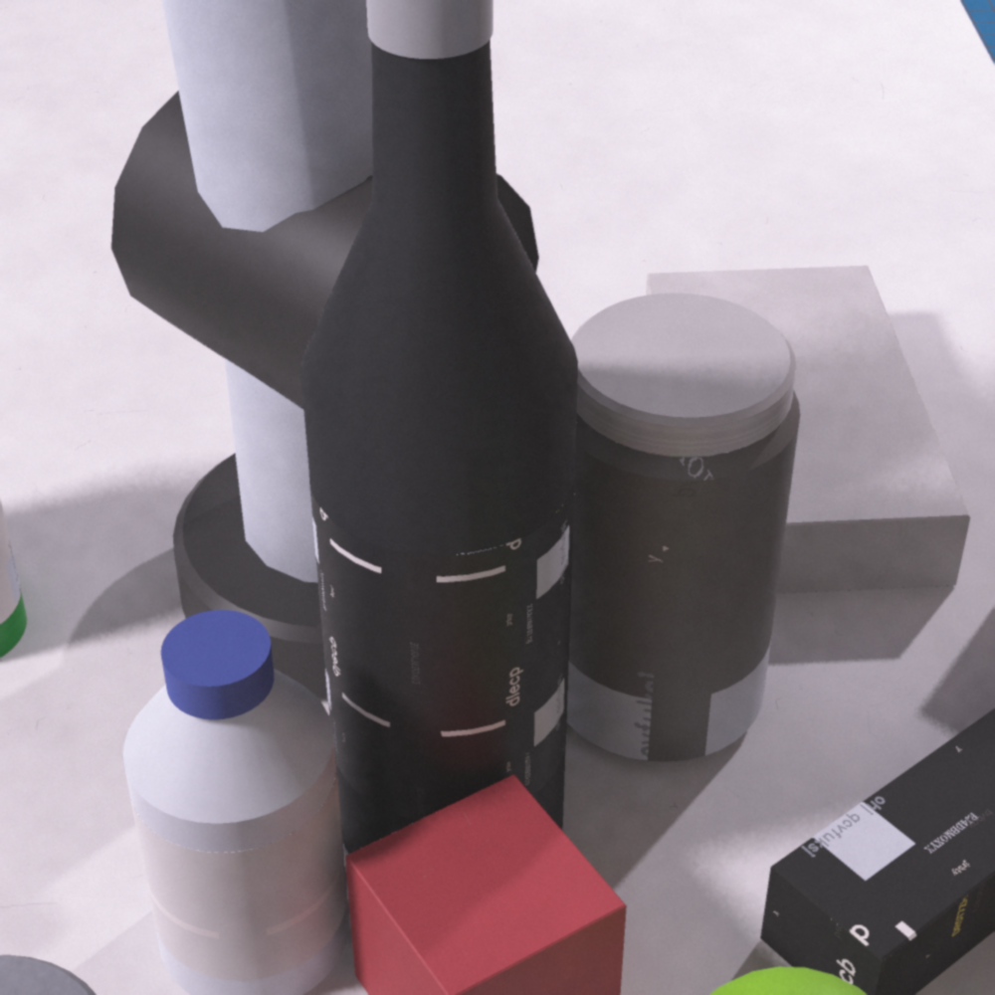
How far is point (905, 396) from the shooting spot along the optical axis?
74.2 cm

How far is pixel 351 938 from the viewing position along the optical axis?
0.581 metres

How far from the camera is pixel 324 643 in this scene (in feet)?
1.819

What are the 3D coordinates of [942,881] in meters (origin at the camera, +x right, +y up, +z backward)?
(0.134, -0.115, -0.552)

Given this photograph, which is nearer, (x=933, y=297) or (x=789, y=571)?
(x=789, y=571)

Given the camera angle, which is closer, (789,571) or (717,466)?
(717,466)

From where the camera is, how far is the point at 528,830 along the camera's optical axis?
540mm

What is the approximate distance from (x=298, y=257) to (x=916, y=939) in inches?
10.77

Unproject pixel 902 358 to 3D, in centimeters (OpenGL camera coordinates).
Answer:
(16.9, 5.8, -76.3)

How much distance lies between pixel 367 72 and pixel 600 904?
249mm

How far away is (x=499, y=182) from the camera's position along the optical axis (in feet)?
1.894

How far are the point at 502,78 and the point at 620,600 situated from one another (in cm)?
52.3

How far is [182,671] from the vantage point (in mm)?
497

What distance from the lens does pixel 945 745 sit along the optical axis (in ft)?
1.949

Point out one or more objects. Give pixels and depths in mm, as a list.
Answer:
- bottle [238, 815]: 505 mm

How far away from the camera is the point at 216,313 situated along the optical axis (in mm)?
583

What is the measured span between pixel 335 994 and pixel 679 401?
0.210 m

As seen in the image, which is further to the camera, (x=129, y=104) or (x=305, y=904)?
(x=129, y=104)
